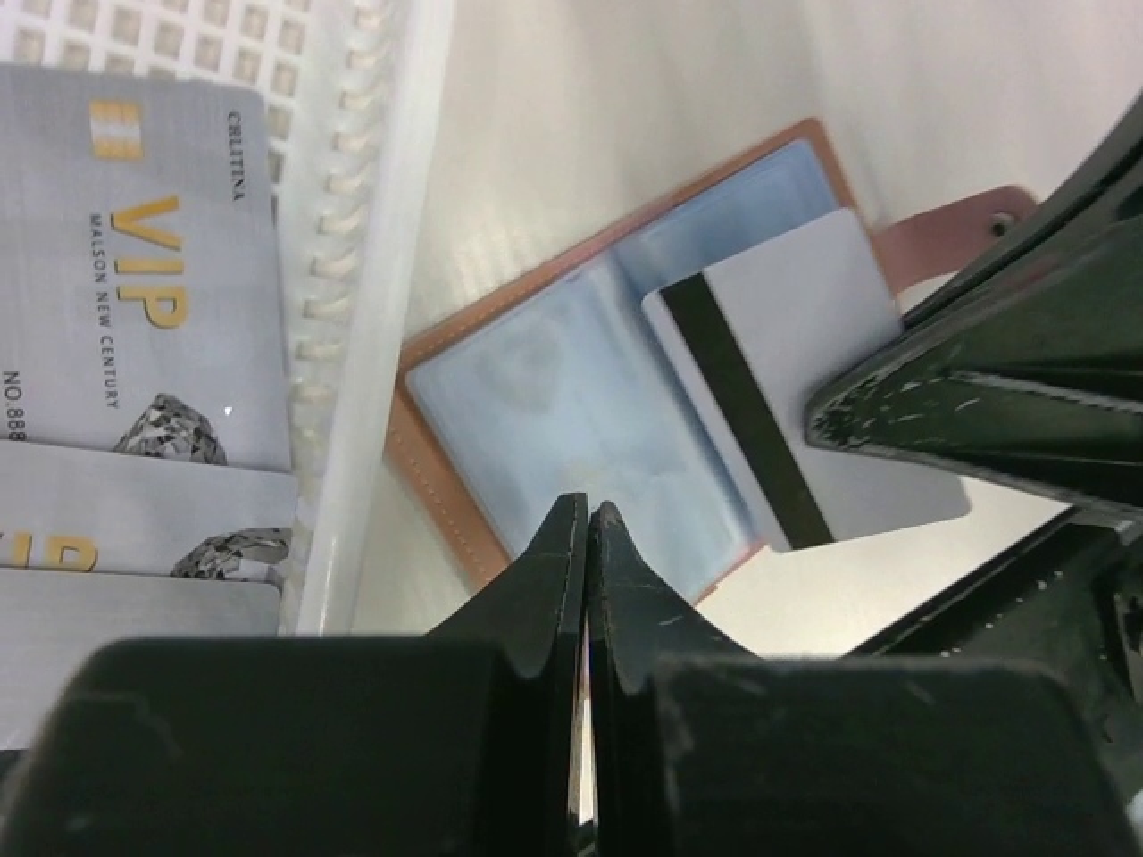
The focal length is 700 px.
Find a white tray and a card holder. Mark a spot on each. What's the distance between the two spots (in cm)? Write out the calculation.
White tray: pixel (347, 72), depth: about 15.8 cm
Card holder: pixel (542, 393), depth: about 17.2 cm
Offset in the image plane: about 8.5 cm
Depth offset = 17.2 - 15.8 = 1.4 cm
Total distance = sqrt(offset in the image plane^2 + depth offset^2) = sqrt(8.5^2 + 1.4^2) = 8.6 cm
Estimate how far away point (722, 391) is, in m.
0.18
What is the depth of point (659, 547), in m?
0.19
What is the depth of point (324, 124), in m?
0.16
